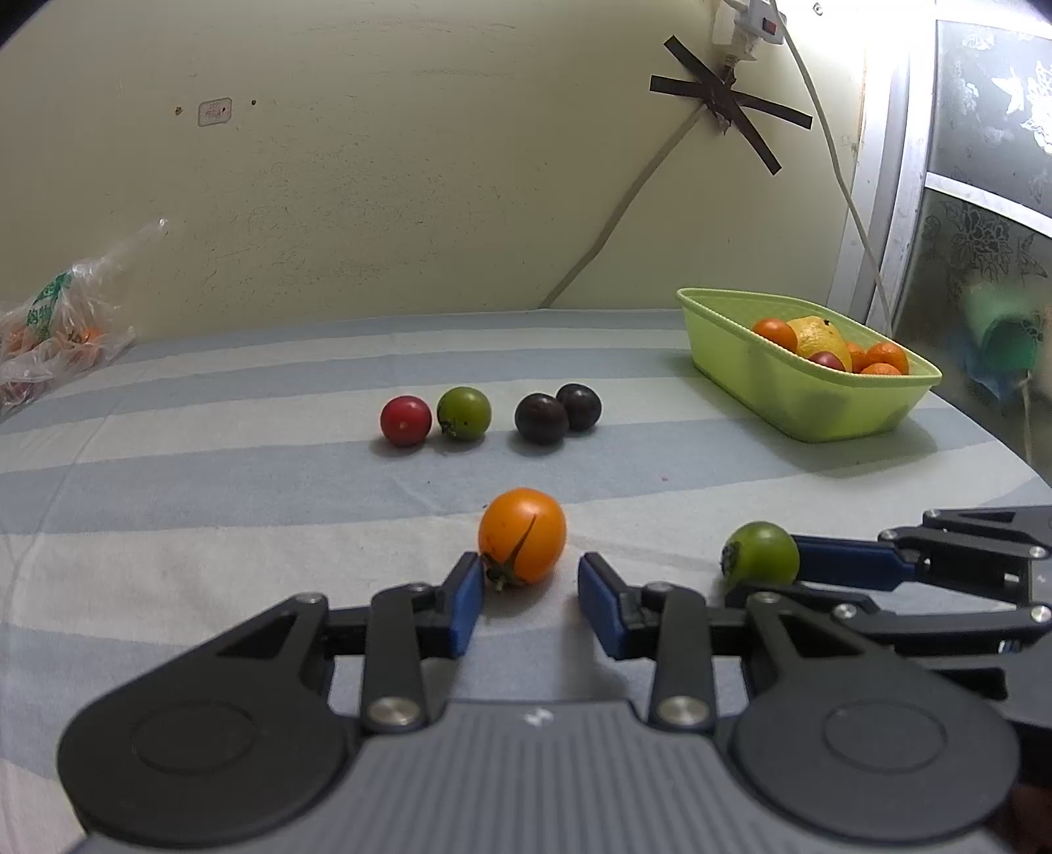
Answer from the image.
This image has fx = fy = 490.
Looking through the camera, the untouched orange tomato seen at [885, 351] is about 300 mm away.
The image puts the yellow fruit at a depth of 277 mm.
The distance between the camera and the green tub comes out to 248 mm.
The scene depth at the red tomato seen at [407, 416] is 228 mm.
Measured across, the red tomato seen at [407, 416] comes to 25 mm.
